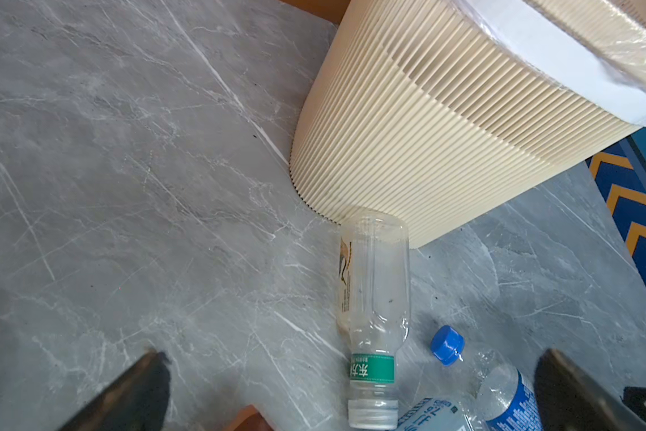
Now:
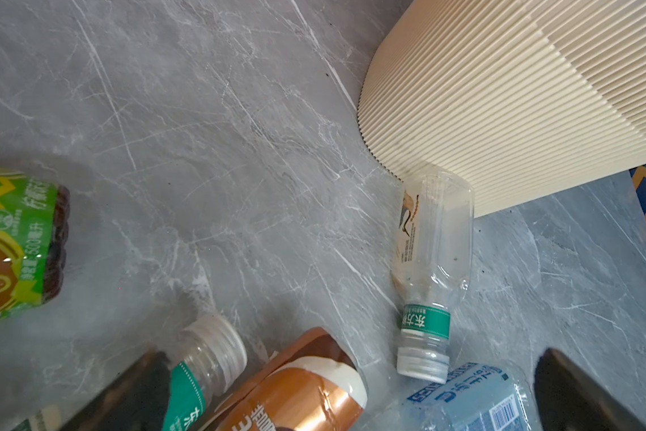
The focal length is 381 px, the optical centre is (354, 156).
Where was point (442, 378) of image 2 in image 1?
[392, 424]
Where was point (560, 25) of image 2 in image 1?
[429, 76]
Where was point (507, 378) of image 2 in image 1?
[456, 410]
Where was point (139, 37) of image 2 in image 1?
[51, 145]
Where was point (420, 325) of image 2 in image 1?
[364, 375]
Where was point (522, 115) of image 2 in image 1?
[424, 156]
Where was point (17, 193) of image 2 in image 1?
out of view
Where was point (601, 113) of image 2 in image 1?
[490, 145]
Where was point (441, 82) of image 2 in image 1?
[349, 134]
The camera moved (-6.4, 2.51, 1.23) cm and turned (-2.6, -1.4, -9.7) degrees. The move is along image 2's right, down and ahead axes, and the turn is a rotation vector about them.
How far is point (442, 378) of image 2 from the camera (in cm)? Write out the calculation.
Same point in image 1: (392, 424)
Lens distortion: small, but non-square pixels can throw off triangulation
Depth ≈ 29.4 cm
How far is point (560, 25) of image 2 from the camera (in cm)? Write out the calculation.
Same point in image 1: (429, 76)
Lens distortion: small, but non-square pixels can throw off triangulation
Depth ≈ 23.7 cm
